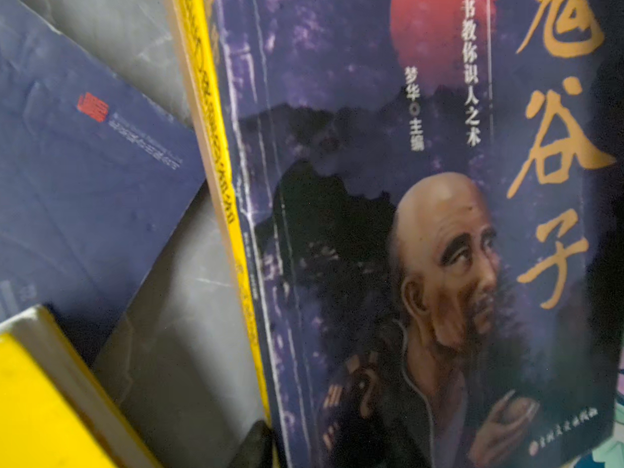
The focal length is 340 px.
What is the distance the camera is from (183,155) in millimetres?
116

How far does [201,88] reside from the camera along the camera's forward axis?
3.43 inches

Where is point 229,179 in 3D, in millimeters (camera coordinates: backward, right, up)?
(-80, -19, 12)

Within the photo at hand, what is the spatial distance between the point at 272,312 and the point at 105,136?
0.074m

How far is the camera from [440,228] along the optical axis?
9.9 centimetres

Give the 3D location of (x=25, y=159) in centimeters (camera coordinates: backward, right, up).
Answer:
(-9.7, -7.9, 1.9)

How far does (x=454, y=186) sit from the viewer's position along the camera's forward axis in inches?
3.95

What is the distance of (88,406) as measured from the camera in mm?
88

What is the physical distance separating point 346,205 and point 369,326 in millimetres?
31

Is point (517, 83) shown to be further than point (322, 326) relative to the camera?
Yes

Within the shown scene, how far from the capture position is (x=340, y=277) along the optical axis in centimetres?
8.7

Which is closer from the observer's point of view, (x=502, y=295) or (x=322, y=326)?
(x=322, y=326)

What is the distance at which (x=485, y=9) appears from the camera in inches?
3.93

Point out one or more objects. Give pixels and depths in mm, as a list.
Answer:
- purple-blue bearded-man book [421,187]: 96 mm

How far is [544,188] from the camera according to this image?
11.6 cm

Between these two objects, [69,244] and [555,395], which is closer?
[69,244]

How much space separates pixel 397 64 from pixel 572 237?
93 millimetres

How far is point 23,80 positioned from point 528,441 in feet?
0.627
